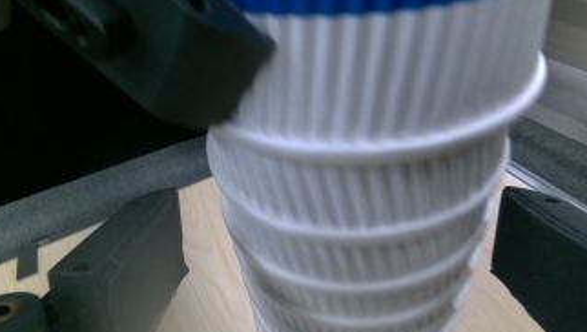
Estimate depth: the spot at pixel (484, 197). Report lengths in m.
0.081 m
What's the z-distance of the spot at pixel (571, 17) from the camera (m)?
1.367 m
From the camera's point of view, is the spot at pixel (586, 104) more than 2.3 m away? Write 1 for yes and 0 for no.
0
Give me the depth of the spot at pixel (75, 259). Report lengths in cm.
7.9 cm
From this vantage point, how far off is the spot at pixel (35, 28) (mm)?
1099 mm
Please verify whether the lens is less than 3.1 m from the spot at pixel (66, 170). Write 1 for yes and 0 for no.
1
